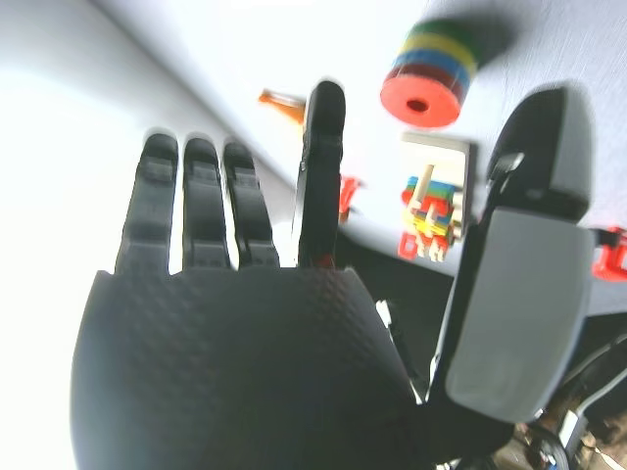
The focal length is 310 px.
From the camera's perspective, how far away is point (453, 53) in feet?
0.47
